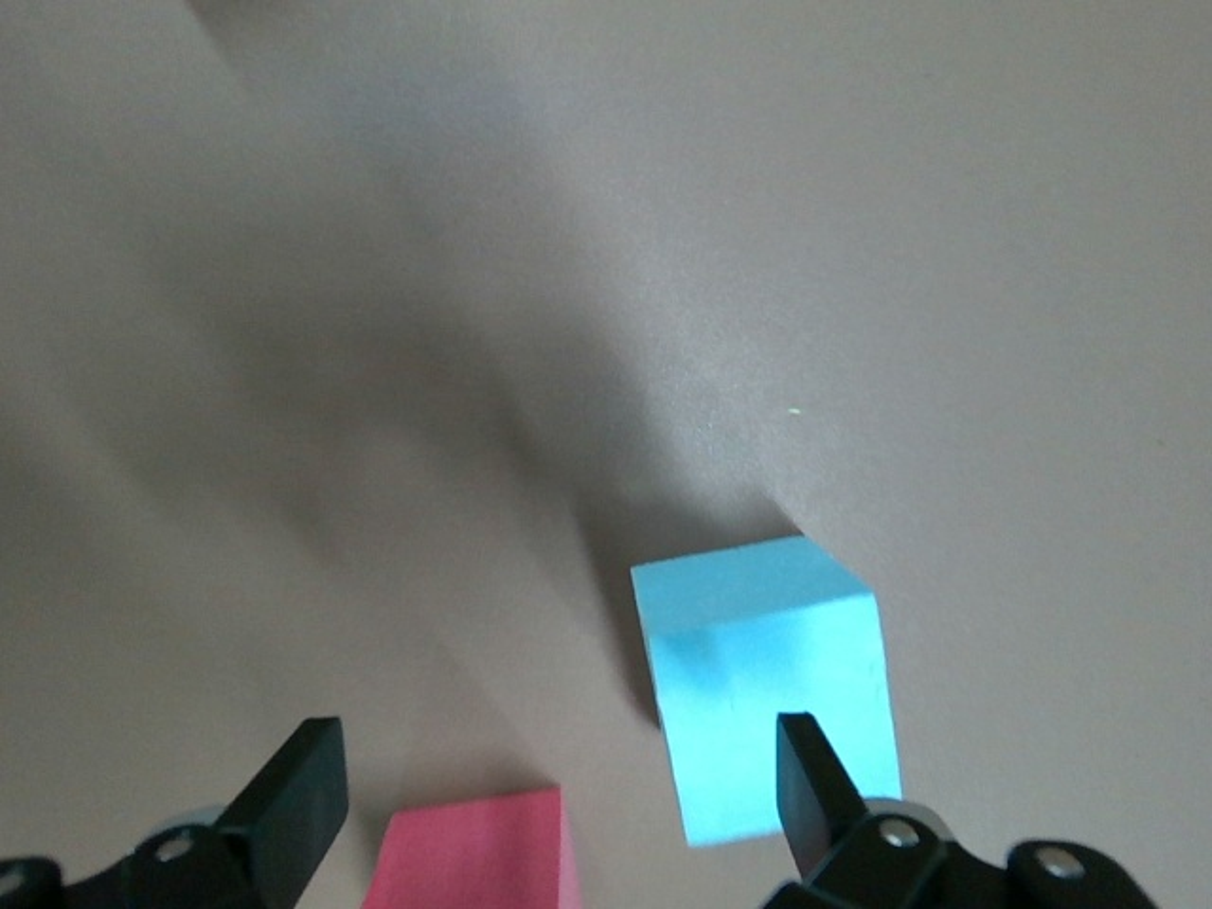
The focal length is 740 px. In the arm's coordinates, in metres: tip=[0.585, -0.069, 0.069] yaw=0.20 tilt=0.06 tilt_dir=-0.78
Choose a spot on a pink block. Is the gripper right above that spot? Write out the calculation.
Pink block: pixel (489, 853)
Going straight down, the gripper lands at: (567, 604)
Gap right in the image ~ -0.024 m
Gap up in the image ~ -0.066 m
Image right, in the arm's axes = (cos(yaw), sin(yaw)) = (cos(0.20), sin(0.20)) = (0.980, 0.199)
Image up, in the arm's axes = (-sin(yaw), cos(yaw)) = (-0.199, 0.980)
Move = gap right * image right + gap up * image up = -0.024 * (0.980, 0.199) + (-0.066) * (-0.199, 0.980) = (-0.010, -0.069) m
Target = tip + move = (0.585, -0.069) + (-0.010, -0.069) = (0.575, -0.138) m
Length of the move = sqrt((-0.010)**2 + (-0.069)**2) = 0.070 m
Lined up (within 0.02 m)? 0.070 >= 0.02, so no
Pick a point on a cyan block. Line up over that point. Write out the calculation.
Cyan block: pixel (764, 629)
Going straight down, the gripper lands at: (567, 604)
Gap right in the image ~ 0.051 m
Gap up in the image ~ 0.013 m (measured in the arm's xy plane; from this camera angle, the point appears below the landing spot)
Image right, in the arm's axes = (cos(yaw), sin(yaw)) = (cos(0.20), sin(0.20)) = (0.980, 0.199)
Image up, in the arm's axes = (-sin(yaw), cos(yaw)) = (-0.199, 0.980)
Move = gap right * image right + gap up * image up = 0.051 * (0.980, 0.199) + 0.013 * (-0.199, 0.980) = (0.047, 0.023) m
Target = tip + move = (0.585, -0.069) + (0.047, 0.023) = (0.632, -0.046) m
Length of the move = sqrt(0.047**2 + 0.023**2) = 0.052 m
Lined up already (within 0.02 m)? 0.052 >= 0.02, so no
